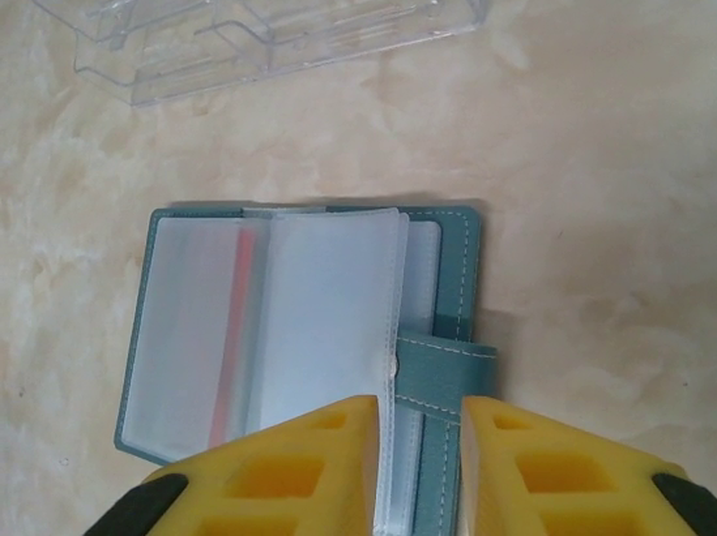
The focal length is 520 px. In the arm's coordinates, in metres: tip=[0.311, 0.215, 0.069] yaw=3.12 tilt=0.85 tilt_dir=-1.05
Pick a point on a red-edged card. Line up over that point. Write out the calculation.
Red-edged card: pixel (242, 314)
Spot straight below the gripper: (527, 399)
Error right in the image ≈ -0.101 m
Error up in the image ≈ 0.027 m
Image right, in the arm's axes = (cos(yaw), sin(yaw)) = (cos(3.12), sin(3.12)) = (-1.000, 0.022)
Image up, in the arm's axes = (-sin(yaw), cos(yaw)) = (-0.022, -1.000)
Move = error right × image right + error up × image up = -0.101 × (-1.000, 0.022) + 0.027 × (-0.022, -1.000) = (0.100, -0.029) m
Target = tip + move = (0.311, 0.215) + (0.100, -0.029) = (0.411, 0.186) m
Distance to move = √(0.100² + (-0.029)²) = 0.104 m
Lined up before moving (within 0.02 m)? 0.104 ≥ 0.02, so no
